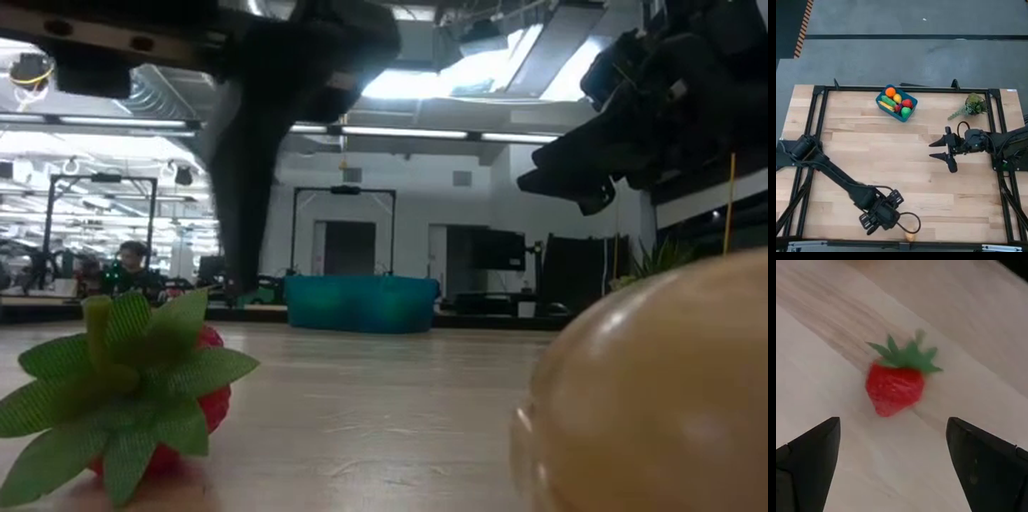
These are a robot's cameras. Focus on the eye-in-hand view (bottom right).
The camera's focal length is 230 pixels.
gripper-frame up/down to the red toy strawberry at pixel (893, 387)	Up 1.9 cm
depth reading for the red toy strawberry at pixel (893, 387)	10.7 cm
